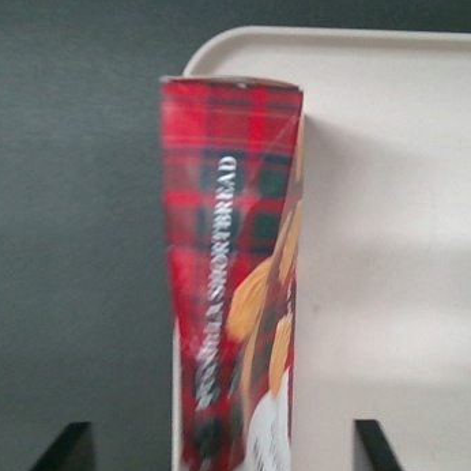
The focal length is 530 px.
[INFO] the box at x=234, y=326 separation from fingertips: 1.4in
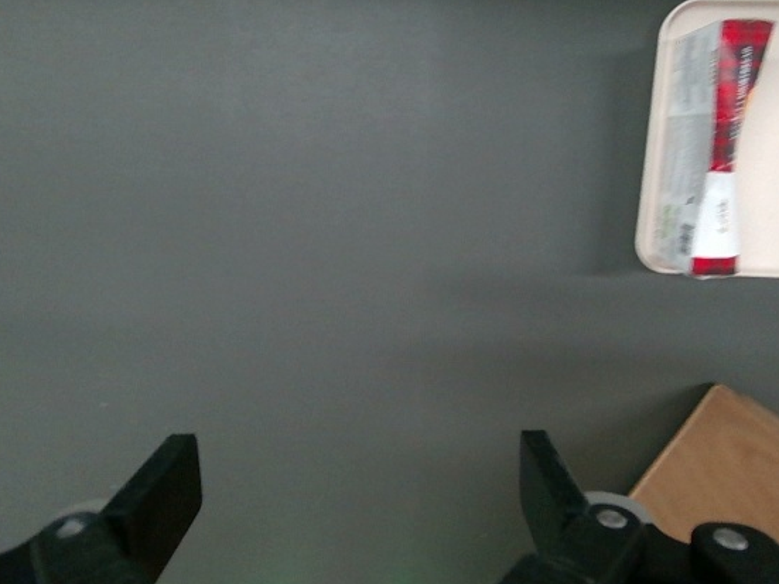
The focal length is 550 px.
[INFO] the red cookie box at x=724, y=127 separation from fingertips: 16.6in
